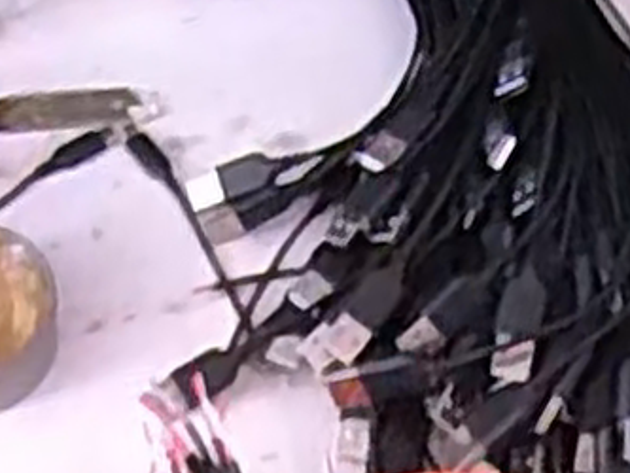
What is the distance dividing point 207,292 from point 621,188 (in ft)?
0.49

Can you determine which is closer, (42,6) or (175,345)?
(175,345)

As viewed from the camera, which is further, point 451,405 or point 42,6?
point 42,6

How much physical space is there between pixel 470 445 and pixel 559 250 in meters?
0.07

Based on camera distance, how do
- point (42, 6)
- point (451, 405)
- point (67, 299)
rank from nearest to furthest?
point (451, 405) → point (67, 299) → point (42, 6)

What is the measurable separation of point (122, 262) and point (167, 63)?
0.340 feet

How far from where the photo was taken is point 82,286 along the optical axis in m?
0.52

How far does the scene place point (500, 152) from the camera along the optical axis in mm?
504

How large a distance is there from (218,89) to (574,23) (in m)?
0.14

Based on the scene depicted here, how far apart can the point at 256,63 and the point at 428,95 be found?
9.2 cm

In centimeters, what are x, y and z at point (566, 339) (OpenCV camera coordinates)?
(8.0, 3.3, 47.4)

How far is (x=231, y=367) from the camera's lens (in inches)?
19.50

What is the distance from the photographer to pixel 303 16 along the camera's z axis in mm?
609

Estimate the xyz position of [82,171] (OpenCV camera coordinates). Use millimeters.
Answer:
(-91, -25, 551)

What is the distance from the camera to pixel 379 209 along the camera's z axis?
511 mm

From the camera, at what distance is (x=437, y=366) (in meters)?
0.47

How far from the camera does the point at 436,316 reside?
471mm

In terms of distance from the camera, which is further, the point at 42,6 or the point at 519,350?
the point at 42,6

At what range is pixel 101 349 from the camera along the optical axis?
0.51 m

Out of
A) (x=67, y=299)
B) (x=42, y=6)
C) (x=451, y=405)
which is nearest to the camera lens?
(x=451, y=405)

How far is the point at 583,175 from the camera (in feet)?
1.65

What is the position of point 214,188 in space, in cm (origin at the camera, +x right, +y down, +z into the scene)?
(-3.8, -1.8, 54.2)

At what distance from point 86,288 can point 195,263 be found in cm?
4.2
